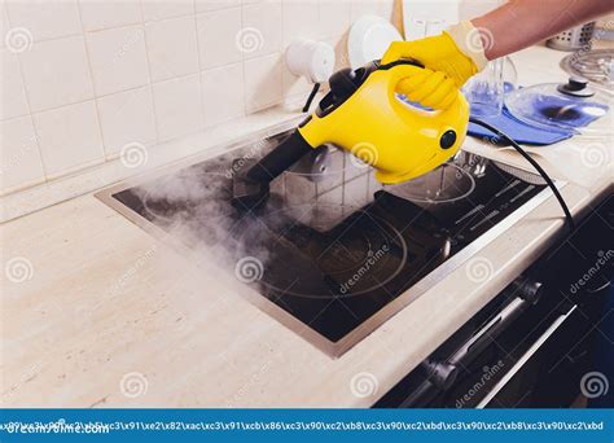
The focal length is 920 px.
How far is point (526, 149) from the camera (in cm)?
170.3
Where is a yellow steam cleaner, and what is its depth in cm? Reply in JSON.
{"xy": [363, 132], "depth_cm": 139.5}
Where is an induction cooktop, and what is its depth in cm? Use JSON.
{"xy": [334, 229], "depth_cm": 145.0}
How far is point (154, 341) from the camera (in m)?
1.207
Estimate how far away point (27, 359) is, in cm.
118.2
